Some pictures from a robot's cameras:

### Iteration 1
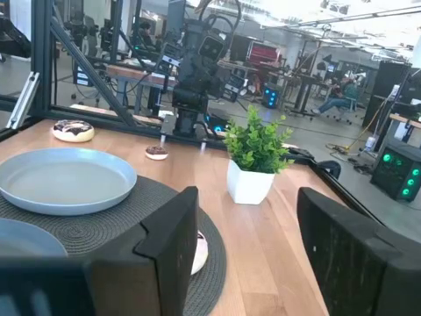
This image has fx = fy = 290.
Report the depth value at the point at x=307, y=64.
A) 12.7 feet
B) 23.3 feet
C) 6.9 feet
A)

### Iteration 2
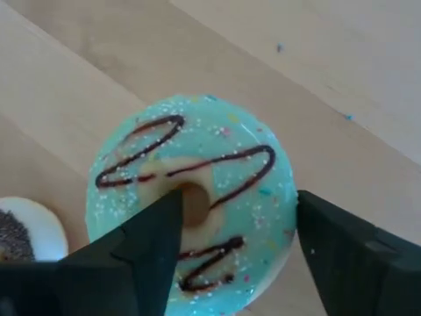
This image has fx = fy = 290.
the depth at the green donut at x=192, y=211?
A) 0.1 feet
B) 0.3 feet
B)
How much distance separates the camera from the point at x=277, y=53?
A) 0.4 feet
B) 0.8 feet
A)
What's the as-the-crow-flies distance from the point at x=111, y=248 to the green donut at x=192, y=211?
0.1 feet
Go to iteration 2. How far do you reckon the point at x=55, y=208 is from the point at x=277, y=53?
0.4 feet
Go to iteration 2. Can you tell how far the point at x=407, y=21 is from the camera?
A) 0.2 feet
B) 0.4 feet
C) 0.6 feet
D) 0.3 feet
B)
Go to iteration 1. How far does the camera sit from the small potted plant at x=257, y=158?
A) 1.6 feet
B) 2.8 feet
A)
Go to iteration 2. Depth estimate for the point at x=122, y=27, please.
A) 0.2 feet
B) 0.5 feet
B)
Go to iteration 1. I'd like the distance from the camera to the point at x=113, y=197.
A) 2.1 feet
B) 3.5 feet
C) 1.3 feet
C)
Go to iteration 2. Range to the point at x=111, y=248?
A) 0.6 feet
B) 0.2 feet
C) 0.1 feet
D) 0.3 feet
B)
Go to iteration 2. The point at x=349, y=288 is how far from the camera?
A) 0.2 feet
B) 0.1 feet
A)
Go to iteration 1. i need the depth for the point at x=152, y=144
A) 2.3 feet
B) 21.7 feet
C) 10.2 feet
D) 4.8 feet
A)
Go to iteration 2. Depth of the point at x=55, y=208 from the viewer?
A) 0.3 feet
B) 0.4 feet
B)
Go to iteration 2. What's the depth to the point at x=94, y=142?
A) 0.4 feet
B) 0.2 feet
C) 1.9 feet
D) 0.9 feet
A)
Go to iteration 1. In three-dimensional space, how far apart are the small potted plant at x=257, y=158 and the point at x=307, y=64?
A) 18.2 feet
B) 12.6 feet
B)
